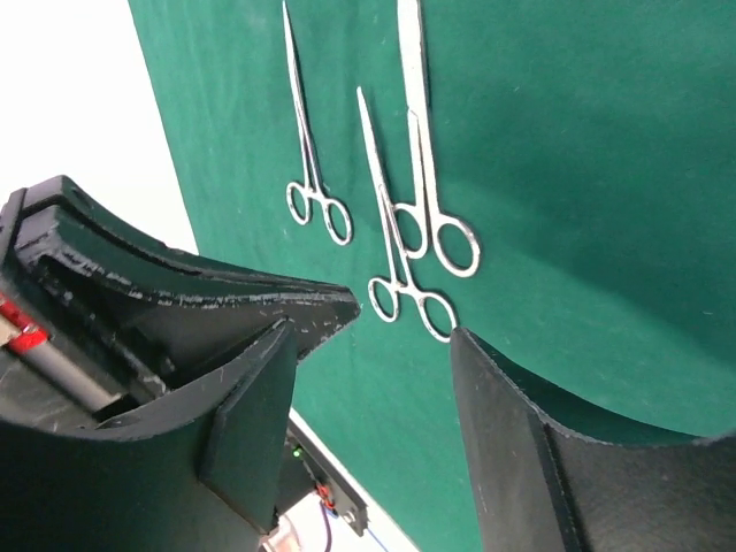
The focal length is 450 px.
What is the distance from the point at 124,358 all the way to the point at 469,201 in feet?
0.44

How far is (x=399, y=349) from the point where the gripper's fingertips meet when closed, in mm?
124

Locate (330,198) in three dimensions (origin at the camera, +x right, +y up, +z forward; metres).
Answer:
(-0.027, 0.049, 0.260)

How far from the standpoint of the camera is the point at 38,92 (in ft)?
1.44

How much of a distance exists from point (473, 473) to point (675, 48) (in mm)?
117

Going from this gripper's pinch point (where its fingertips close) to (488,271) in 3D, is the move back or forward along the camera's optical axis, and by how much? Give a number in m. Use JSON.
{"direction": "forward", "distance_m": 0.039}

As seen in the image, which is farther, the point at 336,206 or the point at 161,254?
the point at 336,206

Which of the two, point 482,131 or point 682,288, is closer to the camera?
point 682,288

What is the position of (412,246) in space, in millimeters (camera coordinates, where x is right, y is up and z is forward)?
(17, 18, 220)

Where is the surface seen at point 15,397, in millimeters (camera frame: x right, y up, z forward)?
(-93, -29, 114)

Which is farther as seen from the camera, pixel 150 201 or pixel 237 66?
pixel 150 201

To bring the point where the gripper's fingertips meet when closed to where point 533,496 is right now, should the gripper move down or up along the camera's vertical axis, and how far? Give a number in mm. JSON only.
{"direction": "down", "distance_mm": 17}

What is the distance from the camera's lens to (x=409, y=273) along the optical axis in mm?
229

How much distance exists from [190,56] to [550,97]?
28.6cm

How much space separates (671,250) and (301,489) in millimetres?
482

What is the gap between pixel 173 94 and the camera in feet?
1.26

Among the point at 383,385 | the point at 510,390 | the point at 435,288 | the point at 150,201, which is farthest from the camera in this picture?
the point at 150,201

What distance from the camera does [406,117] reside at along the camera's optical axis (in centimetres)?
18.6

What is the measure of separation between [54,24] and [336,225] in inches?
15.16

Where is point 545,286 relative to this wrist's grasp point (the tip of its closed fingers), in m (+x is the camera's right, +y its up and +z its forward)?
(0.064, 0.016, 0.020)

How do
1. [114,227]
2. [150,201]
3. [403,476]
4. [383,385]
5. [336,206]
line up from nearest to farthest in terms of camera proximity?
[114,227] → [336,206] → [383,385] → [403,476] → [150,201]

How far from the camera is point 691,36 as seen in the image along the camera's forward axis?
10.5 cm

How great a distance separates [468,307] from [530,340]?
3.3 cm

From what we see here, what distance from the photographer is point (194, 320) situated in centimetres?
15.6

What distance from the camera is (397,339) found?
269mm

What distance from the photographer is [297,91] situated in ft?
0.77

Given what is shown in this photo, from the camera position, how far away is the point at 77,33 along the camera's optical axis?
1.434 ft
